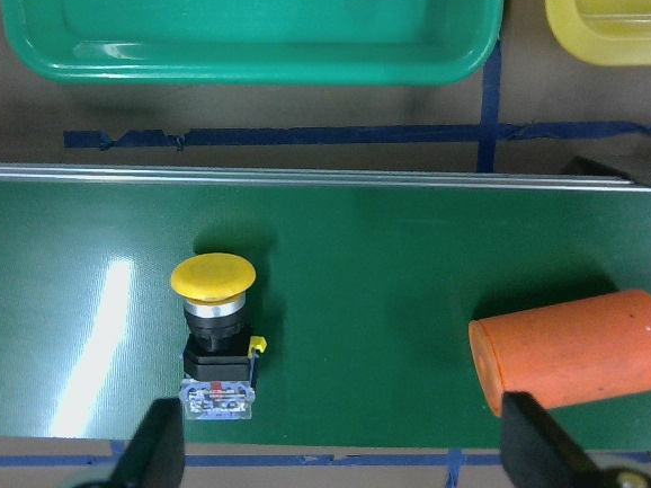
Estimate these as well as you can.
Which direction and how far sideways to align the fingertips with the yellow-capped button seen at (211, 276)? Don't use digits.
five centimetres to the left

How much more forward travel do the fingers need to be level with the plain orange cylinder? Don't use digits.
seven centimetres

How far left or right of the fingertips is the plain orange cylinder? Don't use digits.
twelve centimetres to the right

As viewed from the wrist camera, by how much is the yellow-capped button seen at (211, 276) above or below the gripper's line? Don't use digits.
two centimetres up

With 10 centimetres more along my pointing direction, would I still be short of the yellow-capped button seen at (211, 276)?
no

